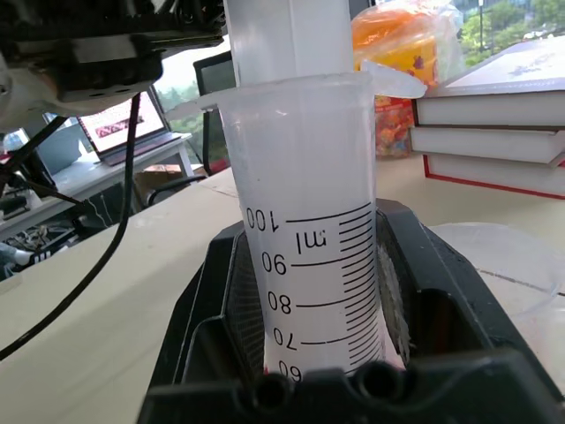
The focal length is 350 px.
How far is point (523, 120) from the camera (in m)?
0.30
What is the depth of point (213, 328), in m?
0.06
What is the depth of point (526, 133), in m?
0.30
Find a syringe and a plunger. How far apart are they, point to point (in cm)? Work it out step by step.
Syringe: at (311, 247), depth ≈ 7.5 cm
Plunger: at (288, 34), depth ≈ 6.9 cm
Gap across the image ≈ 4.3 cm
Depth gap = 7.5 − 6.9 = 0.6 cm
Total distance = √(gap across the image² + depth gap²) = √(4.3² + 0.6²) = 4.3 cm
